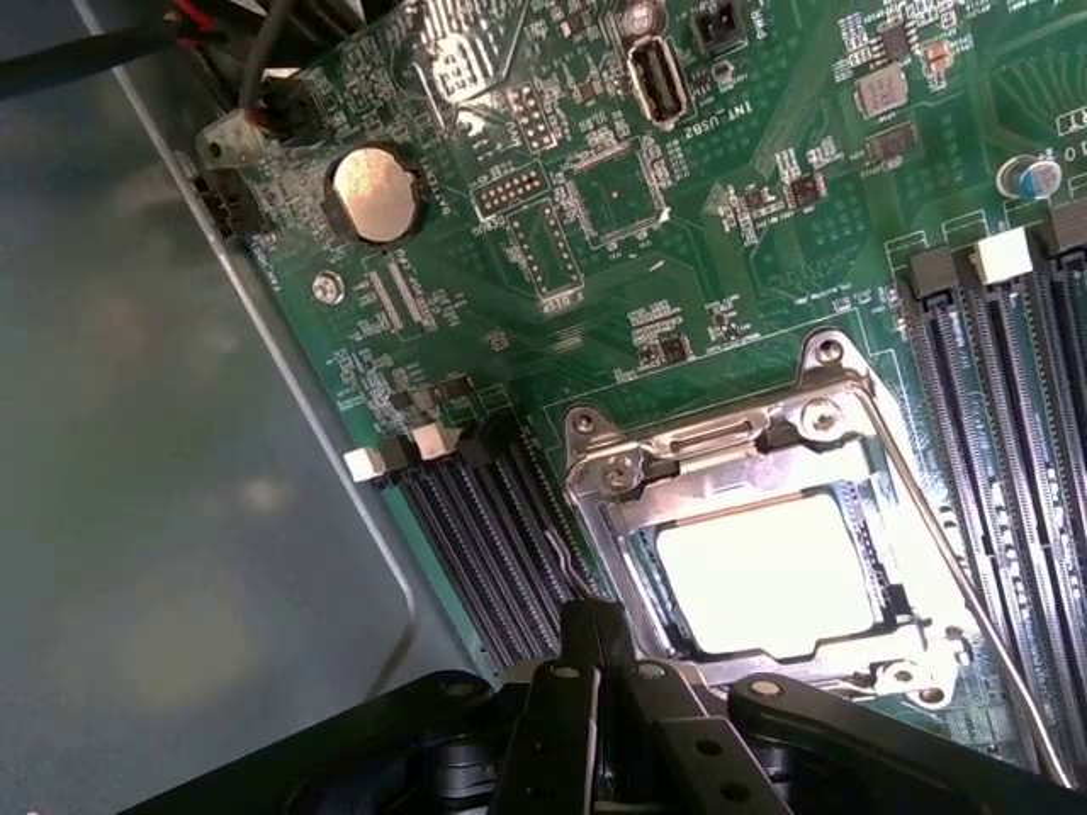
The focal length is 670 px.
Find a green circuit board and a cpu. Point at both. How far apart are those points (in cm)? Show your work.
Green circuit board: at (680, 219), depth ≈ 13.7 cm
Cpu: at (765, 573), depth ≈ 15.6 cm
Gap across the image ≈ 8.1 cm
Depth gap = 15.6 - 13.7 = 1.9 cm
Straight-line distance = √(gap across the image² + depth gap²) = √(8.1² + 1.9²) = 8.3 cm
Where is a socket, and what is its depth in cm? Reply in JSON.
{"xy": [600, 484], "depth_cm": 16.1}
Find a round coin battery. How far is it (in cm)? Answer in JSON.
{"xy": [374, 192], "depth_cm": 14.6}
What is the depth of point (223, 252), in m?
0.16
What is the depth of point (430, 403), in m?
0.17
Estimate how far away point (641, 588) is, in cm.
17.0
